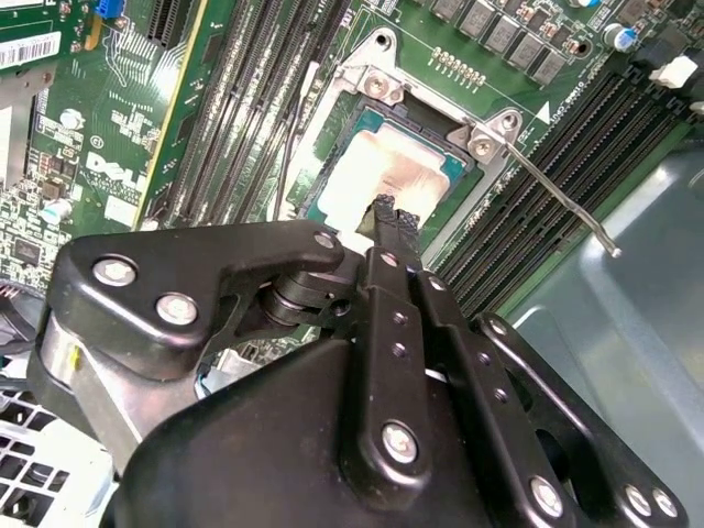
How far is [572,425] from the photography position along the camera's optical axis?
0.097m

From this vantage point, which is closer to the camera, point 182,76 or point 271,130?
point 182,76

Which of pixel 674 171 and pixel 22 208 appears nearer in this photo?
pixel 674 171

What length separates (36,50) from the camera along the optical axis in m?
0.121

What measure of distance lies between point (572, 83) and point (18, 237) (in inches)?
9.72

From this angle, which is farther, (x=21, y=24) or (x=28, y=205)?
(x=28, y=205)

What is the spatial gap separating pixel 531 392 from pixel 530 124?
0.106 m

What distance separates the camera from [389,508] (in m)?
0.059

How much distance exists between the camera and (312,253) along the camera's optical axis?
10.5 centimetres

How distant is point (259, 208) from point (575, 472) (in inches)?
5.75

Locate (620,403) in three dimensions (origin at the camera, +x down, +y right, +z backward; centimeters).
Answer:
(4.8, 9.2, -14.7)

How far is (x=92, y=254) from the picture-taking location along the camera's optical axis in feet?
0.230

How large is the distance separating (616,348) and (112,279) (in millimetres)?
164

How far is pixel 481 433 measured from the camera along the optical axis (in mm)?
76

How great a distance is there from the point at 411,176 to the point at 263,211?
6.5cm

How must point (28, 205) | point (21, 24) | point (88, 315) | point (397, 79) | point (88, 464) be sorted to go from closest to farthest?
point (88, 315) < point (21, 24) < point (397, 79) < point (28, 205) < point (88, 464)

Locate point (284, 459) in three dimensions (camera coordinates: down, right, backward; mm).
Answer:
(27, -9, -59)

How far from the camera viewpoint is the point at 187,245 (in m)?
0.085

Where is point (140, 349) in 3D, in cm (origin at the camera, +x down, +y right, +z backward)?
(1.3, -3.1, -6.5)

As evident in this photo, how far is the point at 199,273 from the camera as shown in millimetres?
79

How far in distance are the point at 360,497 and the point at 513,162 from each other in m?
0.149

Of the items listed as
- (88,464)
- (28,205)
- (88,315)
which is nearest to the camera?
(88,315)

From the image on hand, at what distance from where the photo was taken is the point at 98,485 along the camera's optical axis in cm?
23.1
